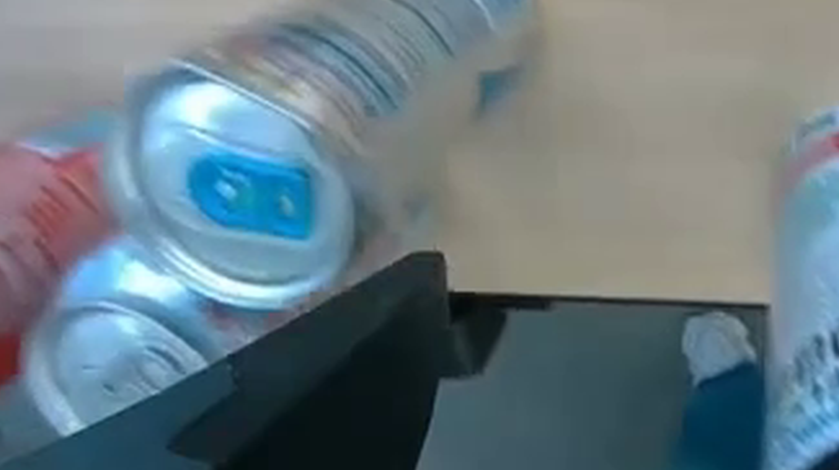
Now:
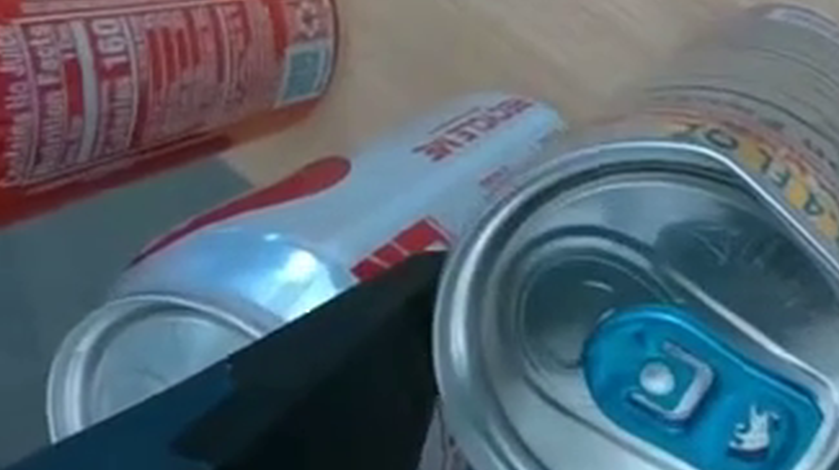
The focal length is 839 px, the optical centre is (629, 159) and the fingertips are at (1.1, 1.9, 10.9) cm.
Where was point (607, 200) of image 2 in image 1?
[172, 104]
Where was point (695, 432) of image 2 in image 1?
[262, 220]
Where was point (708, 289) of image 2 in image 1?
[233, 134]
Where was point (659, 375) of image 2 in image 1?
[226, 188]
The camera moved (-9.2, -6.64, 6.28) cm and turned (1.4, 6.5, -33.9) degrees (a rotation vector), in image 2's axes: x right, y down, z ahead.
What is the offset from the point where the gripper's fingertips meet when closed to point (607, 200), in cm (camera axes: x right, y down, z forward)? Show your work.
Same point in image 1: (172, 104)
Lens distortion: small
Without the rotation = (172, 104) rotated by (-1.4, -6.5, 33.9) degrees = (161, -168)
Parallax in x = 161 - 607 = -446 px
Pixels from centre = 161 - 629 = -468 px
Depth = (focal length × move right - pixels from centre × move ahead) / parallax = (839 × (-9.2) - (-468) × 6.28) / (-446) = (-7718.8 - (-2939.04)) / (-446) = -4779.76 / (-446) = 10.7 cm
Right of the camera = (x - centre x) × depth / focal length = (607 - 629) × 10.7 / 839 = -0.3 cm
Down from the camera = (y - centre y) × depth / focal length = (200 - 159) × 10.7 / 839 = 0.5 cm
From the fingertips = (right, down, depth) - fingertips = (-0.3, 0.5, 10.7) - (1.1, 1.9, 10.9) = (-1.4, -1.4, -0.2) cm
Between the fingers? maybe
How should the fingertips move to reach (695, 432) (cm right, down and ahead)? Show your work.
Same point in image 1: (262, 220)
Lens distortion: small
Without the rotation = (262, 220) rotated by (-1.4, -6.5, 33.9) degrees = (173, -12)
Parallax in x = 173 - 695 = -522 px
Pixels from centre = 173 - 629 = -456 px
Depth = (focal length × move right - pixels from centre × move ahead) / parallax = (839 × (-9.2) - (-456) × 6.28) / (-522) = (-7718.8 - (-2863.68)) / (-522) = -4855.12 / (-522) = 9.3 cm
Right of the camera = (x - centre x) × depth / focal length = (695 - 629) × 9.3 / 839 = 0.7 cm
Down from the camera = (y - centre y) × depth / focal length = (432 - 159) × 9.3 / 839 = 3.0 cm
From the fingertips = (right, down, depth) - fingertips = (0.7, 3.0, 9.3) - (1.1, 1.9, 10.9) = (-0.4, 1.1, -1.6) cm
Between the fingers? yes
